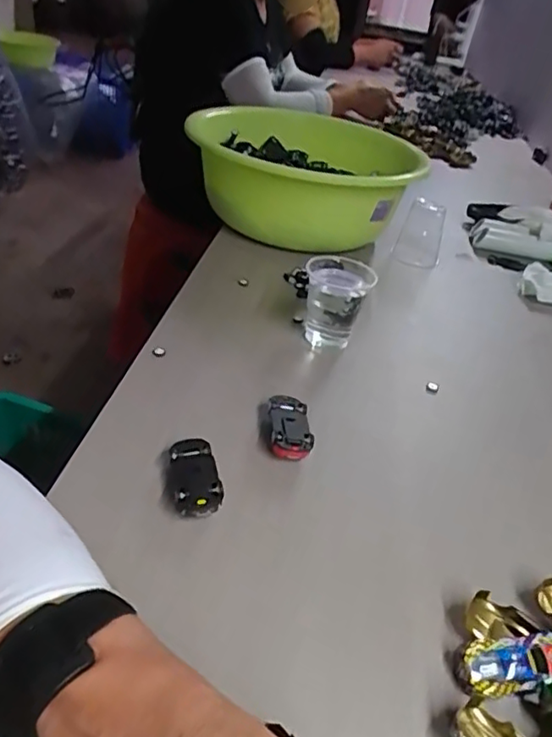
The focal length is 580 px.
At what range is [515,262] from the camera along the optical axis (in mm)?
770

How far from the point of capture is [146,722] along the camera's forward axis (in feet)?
0.689

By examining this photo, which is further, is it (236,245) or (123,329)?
(123,329)

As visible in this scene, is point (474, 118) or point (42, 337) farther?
point (42, 337)

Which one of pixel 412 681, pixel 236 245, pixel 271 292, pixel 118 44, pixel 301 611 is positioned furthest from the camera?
pixel 118 44

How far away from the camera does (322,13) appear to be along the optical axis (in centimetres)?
202.5

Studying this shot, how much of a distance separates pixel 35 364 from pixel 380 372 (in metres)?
1.328

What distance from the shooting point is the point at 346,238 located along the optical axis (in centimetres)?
70.9

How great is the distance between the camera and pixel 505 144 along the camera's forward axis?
4.403 ft

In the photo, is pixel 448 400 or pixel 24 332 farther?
pixel 24 332

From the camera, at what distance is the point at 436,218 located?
2.453 ft

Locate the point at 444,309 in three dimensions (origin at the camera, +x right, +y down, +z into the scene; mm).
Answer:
(191, -67, 665)

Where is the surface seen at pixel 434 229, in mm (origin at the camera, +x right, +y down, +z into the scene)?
(206, -181, 760)

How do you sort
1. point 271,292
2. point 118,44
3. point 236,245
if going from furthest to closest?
1. point 118,44
2. point 236,245
3. point 271,292

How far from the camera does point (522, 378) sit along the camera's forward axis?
57.1cm

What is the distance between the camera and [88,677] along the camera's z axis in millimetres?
225

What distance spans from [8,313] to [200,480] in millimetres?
1669

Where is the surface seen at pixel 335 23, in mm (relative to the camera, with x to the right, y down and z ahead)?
(209, -1208, 2048)

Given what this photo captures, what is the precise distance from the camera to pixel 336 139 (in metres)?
0.793

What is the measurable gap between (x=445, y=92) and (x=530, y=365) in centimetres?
136.4

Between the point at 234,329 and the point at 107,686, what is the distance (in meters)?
0.406

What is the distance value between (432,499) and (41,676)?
0.371 meters

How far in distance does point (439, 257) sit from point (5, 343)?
1377 mm
